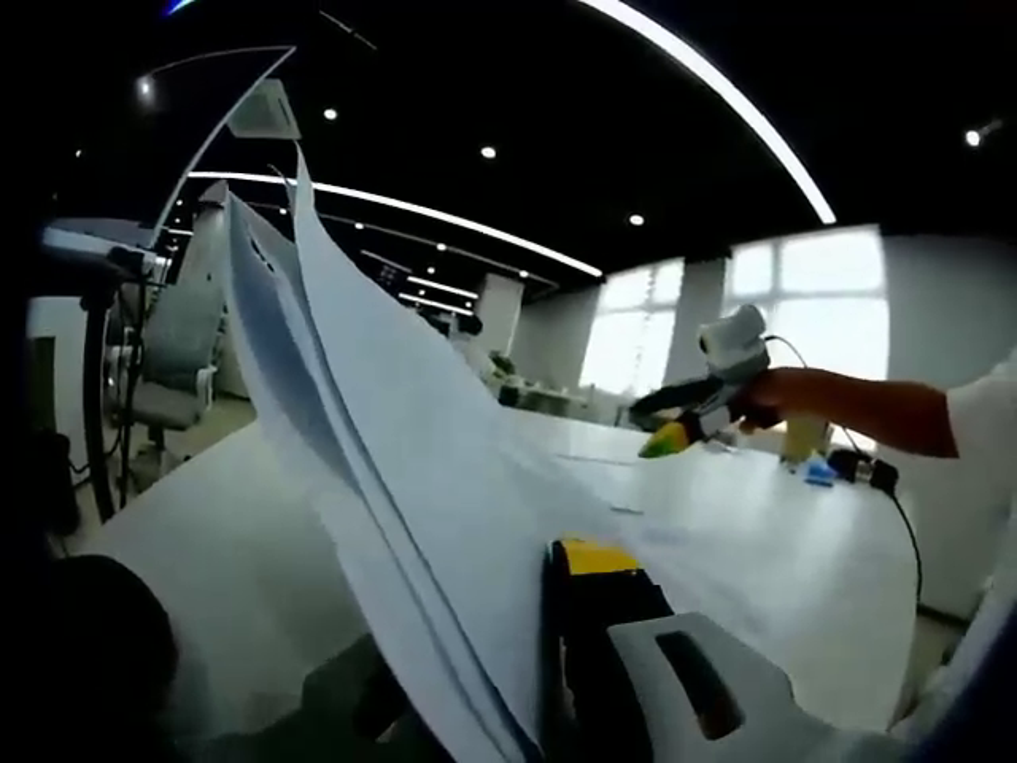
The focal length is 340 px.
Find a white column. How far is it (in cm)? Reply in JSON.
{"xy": [499, 305], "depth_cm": 610.8}
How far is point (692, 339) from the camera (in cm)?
325.9
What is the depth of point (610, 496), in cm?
39.6
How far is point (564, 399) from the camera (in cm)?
388.9
